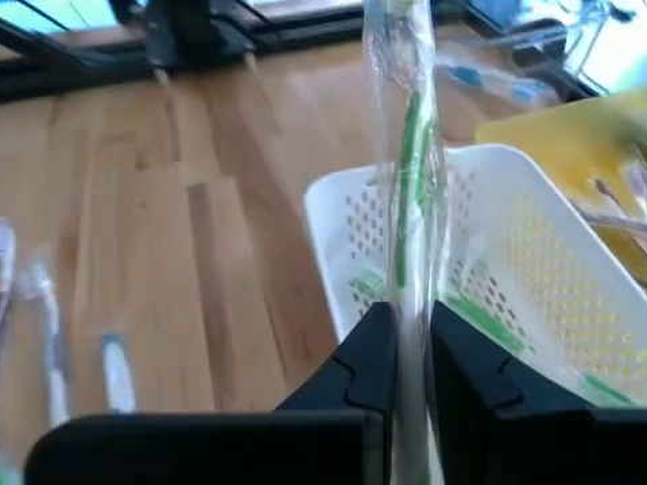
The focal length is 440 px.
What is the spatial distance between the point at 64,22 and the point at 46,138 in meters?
0.284

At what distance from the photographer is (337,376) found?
6.7 centimetres

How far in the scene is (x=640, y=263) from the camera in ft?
0.935

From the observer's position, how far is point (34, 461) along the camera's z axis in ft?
0.124

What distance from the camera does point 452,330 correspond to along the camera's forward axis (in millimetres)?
83

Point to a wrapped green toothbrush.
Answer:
(405, 160)

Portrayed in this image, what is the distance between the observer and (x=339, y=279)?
317 millimetres

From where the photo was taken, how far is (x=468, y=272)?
0.309 m

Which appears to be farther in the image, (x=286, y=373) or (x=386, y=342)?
(x=286, y=373)

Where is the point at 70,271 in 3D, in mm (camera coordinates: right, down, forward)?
(-191, 22, 354)

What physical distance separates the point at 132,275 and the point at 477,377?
0.328m

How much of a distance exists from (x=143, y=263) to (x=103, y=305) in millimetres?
42

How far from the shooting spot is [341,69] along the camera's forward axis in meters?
0.536

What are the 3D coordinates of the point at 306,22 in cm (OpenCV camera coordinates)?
(-2.2, -30.0, 59.7)

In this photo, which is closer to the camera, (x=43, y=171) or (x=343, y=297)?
(x=343, y=297)

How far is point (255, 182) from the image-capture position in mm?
407

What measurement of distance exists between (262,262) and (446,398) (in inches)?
10.98

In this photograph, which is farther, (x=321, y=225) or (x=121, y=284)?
(x=121, y=284)
